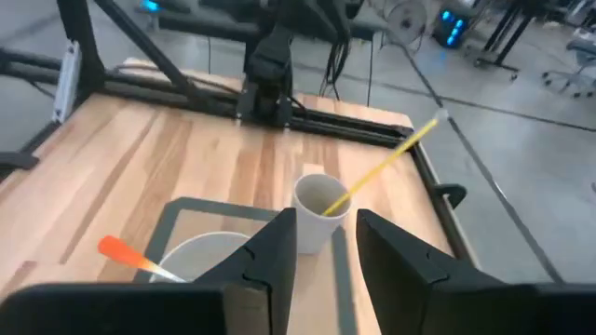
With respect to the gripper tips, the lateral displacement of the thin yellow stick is 36mm right.
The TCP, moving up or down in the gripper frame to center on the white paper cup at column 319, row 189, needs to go 128mm down.
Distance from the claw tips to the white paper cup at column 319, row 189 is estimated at 338mm.
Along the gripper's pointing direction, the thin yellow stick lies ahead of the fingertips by 291mm.
